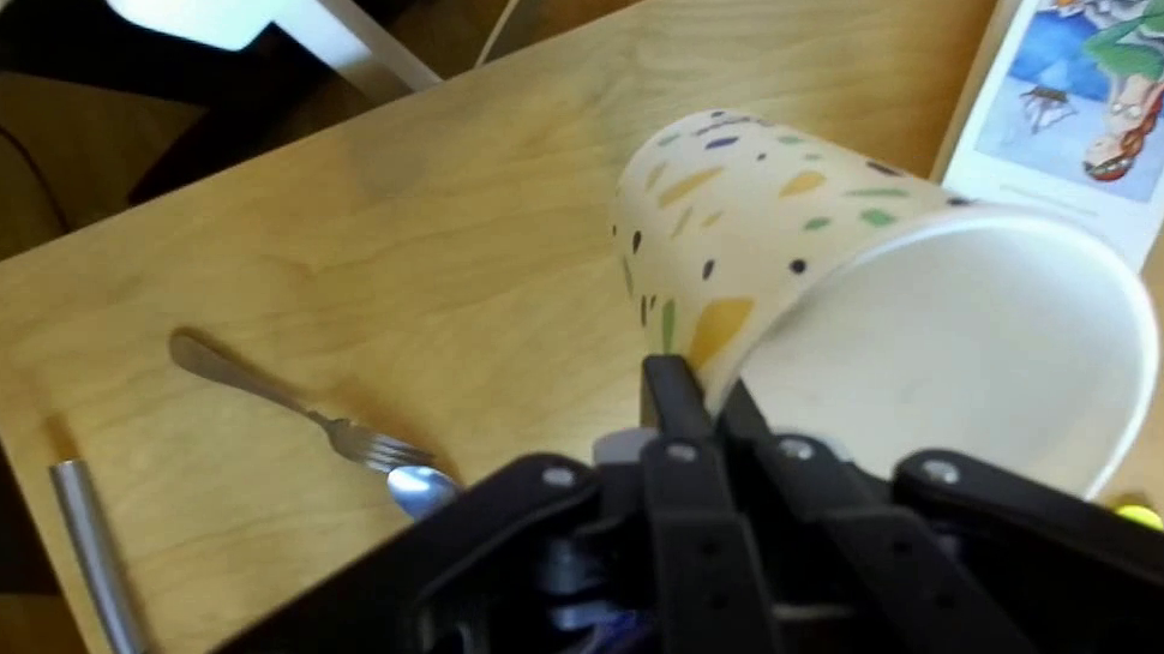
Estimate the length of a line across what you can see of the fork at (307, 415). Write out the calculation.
Actual size ≈ 19.5 cm
Edges: (169, 346), (407, 465)
Apparent size = √((407 - 169)² + (465 - 346)²) = 266 px
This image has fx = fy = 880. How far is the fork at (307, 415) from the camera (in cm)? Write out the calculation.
Distance from the camera = focal length × actual size / apparent size = 880 × 19.5 / 266 = 64.5 cm
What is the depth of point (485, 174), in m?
0.592
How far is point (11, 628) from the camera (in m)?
1.614
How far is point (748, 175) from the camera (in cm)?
18.7
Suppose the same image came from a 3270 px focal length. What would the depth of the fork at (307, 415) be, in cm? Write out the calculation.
Distance from the camera = focal length × actual size / apparent size = 3270 × 19.5 / 266 = 239.7 cm
